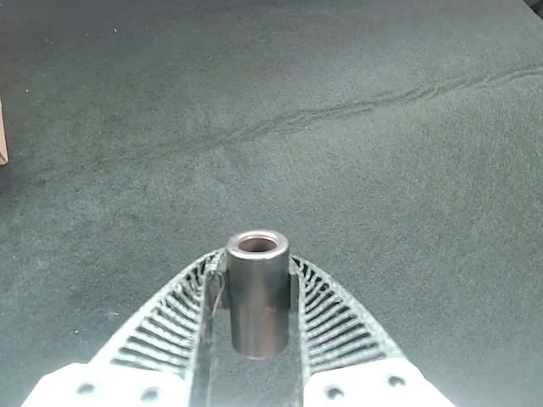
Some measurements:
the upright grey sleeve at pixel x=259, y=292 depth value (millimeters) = 118
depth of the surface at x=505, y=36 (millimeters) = 430
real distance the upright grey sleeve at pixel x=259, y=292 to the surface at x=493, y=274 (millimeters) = 231
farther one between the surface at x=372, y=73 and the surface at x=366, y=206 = surface at x=372, y=73
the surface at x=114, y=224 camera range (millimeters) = 259
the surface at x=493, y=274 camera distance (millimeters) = 278
